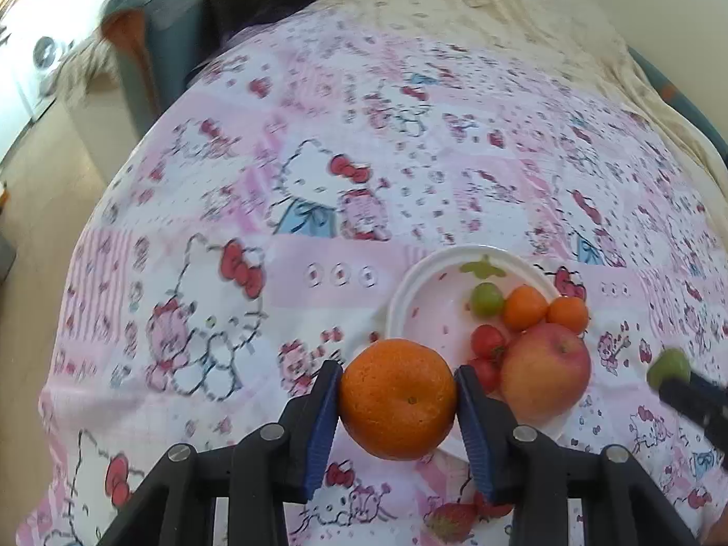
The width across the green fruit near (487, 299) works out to 3.2 cm.
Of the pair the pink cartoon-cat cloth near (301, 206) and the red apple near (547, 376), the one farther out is the pink cartoon-cat cloth.
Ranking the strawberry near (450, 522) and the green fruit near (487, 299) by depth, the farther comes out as the green fruit.
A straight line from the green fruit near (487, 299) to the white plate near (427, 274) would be 5.8 cm long.
